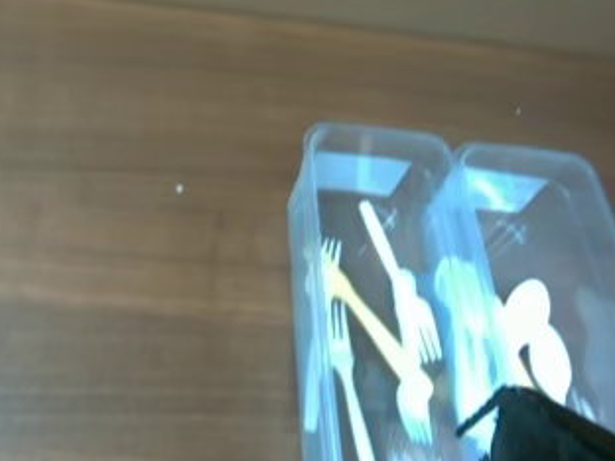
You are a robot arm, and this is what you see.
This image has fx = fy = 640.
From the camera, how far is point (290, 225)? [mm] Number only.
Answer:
615
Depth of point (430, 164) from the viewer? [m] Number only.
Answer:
0.603
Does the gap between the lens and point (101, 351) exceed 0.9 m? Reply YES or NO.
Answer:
NO
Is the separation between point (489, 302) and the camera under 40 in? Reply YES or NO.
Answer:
YES
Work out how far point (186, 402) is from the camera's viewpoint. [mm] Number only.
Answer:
508
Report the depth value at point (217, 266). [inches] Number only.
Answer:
22.5
